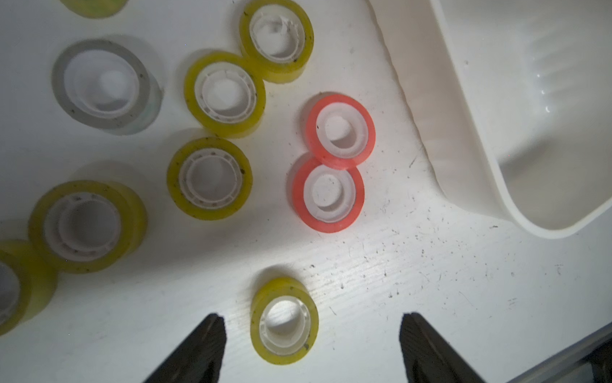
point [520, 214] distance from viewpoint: 0.137 m
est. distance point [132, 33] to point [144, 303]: 0.161 m
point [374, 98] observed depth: 0.189 m
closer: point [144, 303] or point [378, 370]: point [144, 303]
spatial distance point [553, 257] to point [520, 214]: 0.155 m
